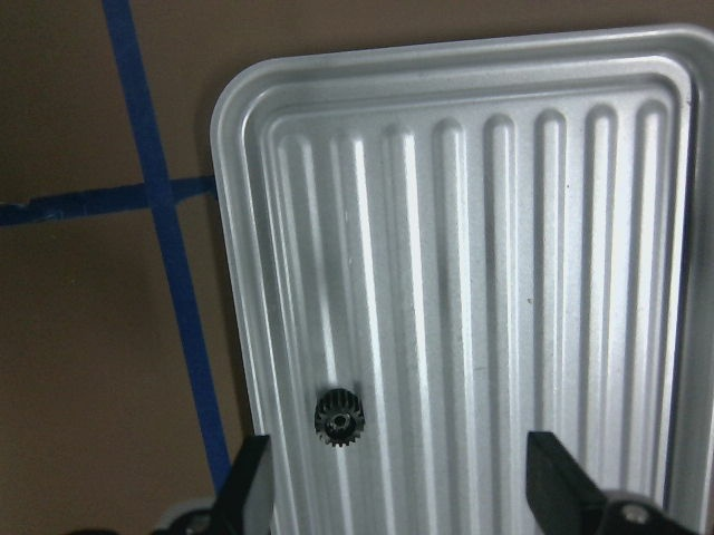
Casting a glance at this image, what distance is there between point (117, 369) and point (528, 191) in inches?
7.48

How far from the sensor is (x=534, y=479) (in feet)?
0.429

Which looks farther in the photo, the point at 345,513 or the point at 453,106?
the point at 345,513

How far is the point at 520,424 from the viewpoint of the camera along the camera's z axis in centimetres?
23.7

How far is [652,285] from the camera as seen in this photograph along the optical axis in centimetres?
22.2

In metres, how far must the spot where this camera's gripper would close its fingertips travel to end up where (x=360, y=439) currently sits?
0.080

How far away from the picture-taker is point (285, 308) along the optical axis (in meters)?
0.220

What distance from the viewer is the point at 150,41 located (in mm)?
193

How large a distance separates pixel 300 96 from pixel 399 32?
0.145 ft

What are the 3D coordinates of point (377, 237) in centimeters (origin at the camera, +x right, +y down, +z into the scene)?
(0.8, -1.2, 21.4)

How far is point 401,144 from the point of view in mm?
204

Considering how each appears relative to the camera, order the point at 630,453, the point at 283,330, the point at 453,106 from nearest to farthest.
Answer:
the point at 453,106, the point at 283,330, the point at 630,453

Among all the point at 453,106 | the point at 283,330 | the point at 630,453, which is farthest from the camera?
the point at 630,453

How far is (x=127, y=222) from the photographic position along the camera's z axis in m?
0.210

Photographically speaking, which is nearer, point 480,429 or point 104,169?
point 104,169

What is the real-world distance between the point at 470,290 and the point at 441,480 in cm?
9.4

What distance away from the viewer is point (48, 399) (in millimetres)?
229

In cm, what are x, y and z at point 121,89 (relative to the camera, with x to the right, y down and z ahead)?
(-9.1, -6.8, 19.7)

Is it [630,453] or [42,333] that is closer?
[42,333]

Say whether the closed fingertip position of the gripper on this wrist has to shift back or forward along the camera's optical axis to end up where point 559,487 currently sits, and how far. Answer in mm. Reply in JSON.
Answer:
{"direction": "back", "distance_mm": 42}

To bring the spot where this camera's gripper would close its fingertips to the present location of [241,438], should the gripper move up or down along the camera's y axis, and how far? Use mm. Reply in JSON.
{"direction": "down", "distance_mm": 20}

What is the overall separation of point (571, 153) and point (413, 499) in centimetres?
17.1

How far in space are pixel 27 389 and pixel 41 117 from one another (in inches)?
4.63

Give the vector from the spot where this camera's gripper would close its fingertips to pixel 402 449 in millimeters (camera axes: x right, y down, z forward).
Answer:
(8, 26, 79)

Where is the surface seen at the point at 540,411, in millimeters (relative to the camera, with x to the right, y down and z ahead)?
(82, 66, 236)

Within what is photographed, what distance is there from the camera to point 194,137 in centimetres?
20.2

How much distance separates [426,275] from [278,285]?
6.2cm
